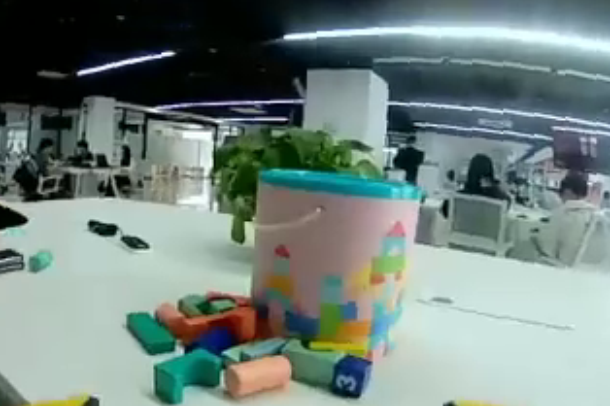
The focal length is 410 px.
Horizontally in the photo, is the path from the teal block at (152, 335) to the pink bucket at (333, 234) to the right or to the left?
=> right
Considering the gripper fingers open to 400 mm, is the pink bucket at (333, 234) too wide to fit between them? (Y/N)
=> N
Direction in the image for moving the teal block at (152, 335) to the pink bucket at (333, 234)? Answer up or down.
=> up
